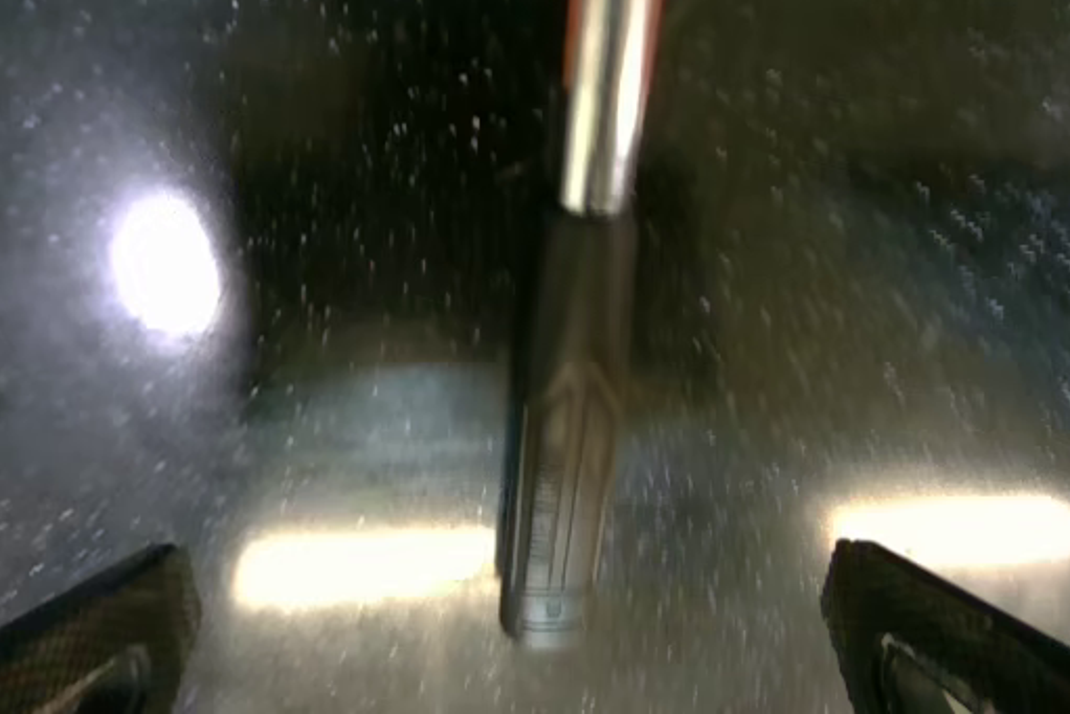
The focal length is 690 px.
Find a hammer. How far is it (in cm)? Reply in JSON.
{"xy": [566, 380], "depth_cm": 10.8}
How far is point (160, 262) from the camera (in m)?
0.101
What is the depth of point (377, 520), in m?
0.124
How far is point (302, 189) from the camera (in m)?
0.099
